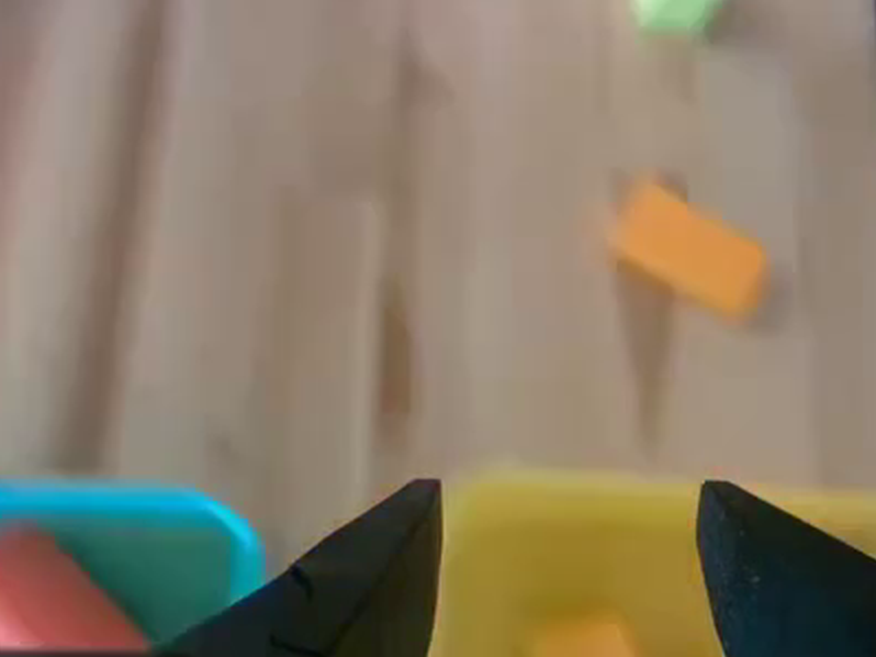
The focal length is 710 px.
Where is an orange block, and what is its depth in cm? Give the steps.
Pixel: (675, 242)
Opposite edges: (622, 212), (760, 290)
Size in pixels = √((760 − 622)² + (290 − 212)²) = 159 px
Actual size ≈ 6.3 cm
Depth = focal length × actual size ÷ size in pixels = 710 × 6.3 ÷ 159 = 28.1 cm
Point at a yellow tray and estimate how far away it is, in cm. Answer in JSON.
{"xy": [567, 543], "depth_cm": 26.4}
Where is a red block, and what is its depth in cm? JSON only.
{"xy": [12, 583], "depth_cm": 20.9}
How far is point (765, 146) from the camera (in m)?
0.32
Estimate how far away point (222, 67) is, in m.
0.28
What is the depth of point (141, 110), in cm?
27.4
